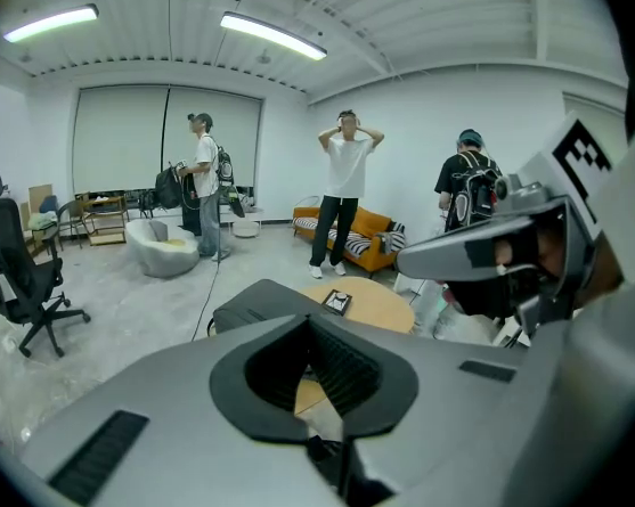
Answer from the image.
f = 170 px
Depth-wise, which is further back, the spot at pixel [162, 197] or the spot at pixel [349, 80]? spot at pixel [349, 80]
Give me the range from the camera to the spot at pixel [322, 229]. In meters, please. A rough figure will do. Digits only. 1.7
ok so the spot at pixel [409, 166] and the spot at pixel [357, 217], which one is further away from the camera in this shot spot at pixel [357, 217]
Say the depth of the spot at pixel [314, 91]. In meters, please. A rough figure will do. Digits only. 2.6
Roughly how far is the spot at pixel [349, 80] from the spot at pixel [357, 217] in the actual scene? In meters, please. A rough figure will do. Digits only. 2.3
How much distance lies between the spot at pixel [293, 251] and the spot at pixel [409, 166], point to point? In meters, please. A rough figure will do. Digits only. 1.9
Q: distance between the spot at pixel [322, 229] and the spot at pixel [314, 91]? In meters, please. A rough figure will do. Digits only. 3.1
